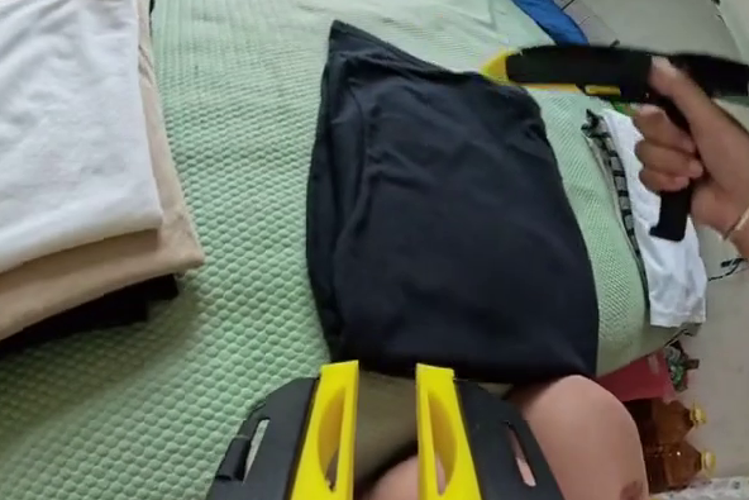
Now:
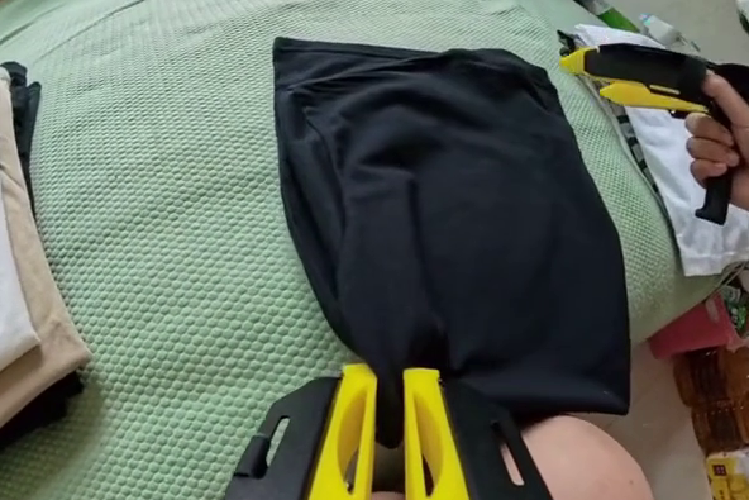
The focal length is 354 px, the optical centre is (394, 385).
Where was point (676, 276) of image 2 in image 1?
[644, 326]
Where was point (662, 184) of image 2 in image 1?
[644, 249]
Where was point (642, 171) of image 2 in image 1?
[629, 237]
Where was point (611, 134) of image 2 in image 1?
[608, 204]
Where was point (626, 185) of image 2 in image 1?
[618, 247]
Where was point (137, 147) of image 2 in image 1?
[261, 91]
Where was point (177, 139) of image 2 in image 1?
[300, 101]
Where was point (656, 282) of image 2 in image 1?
[630, 326]
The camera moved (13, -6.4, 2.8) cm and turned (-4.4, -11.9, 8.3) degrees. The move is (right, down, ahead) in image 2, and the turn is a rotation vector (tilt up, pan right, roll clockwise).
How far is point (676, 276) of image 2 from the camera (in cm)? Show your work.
In image 1: (644, 326)
Lens distortion: too large to triangulate
Depth ≈ 41.9 cm
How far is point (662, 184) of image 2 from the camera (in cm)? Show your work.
In image 1: (644, 249)
Lens distortion: too large to triangulate
Depth ≈ 38.4 cm
